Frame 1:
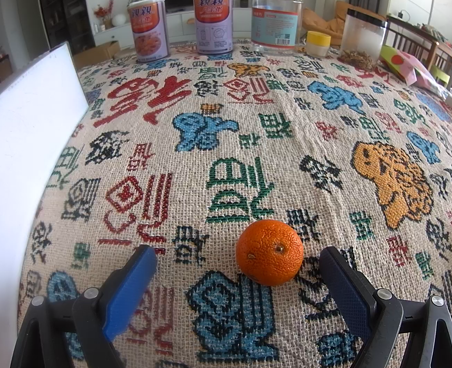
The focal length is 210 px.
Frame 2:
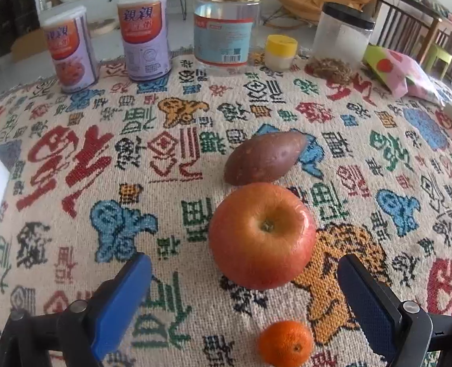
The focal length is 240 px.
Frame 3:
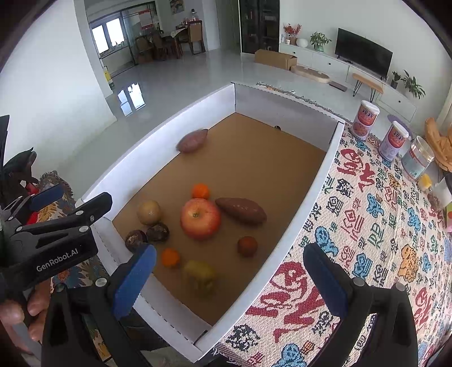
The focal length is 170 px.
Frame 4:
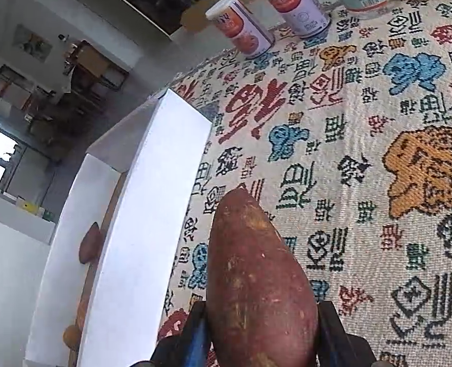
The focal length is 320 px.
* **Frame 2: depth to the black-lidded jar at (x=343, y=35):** 0.273 metres
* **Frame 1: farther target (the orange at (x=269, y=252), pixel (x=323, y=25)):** pixel (x=323, y=25)
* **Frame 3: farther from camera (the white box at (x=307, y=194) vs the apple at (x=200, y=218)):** the apple
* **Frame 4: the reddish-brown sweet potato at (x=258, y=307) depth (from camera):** 0.091 metres
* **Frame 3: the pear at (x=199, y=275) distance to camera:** 0.216 metres
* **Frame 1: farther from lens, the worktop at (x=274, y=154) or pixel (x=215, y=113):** pixel (x=215, y=113)
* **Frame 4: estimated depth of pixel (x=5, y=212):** 2.760 metres
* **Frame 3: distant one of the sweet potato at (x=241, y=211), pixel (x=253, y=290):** the sweet potato at (x=241, y=211)
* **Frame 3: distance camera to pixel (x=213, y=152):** 0.389 metres
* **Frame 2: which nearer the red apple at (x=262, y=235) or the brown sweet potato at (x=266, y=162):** the red apple
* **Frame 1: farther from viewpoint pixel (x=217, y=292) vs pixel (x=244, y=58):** pixel (x=244, y=58)
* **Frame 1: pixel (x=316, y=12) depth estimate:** 1.772 metres
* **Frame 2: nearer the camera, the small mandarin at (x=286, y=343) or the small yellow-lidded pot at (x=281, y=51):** the small mandarin
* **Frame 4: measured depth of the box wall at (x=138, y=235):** 0.372 metres
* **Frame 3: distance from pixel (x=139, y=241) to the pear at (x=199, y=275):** 0.126 metres
